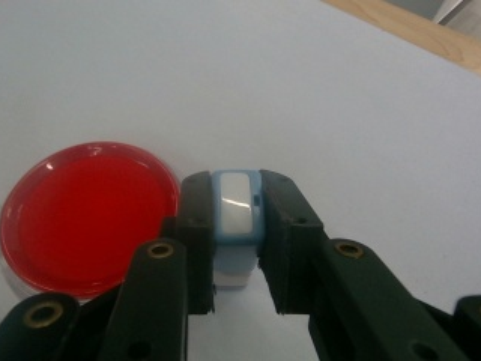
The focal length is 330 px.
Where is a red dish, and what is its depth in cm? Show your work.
Pixel: (89, 215)
Endpoints: (26, 284), (137, 147)
Span in the image = √((137 − 26)² + (284 − 147)²) = 176 px
True span ≈ 7.4 cm
Distance from the camera = focal length × true span ÷ span in the image = 330 × 7.4 ÷ 176 = 13.9 cm
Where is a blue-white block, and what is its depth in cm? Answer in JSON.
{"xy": [235, 218], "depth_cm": 8.9}
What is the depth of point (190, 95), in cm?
20.8
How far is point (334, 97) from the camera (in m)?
0.215
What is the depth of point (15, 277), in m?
0.137
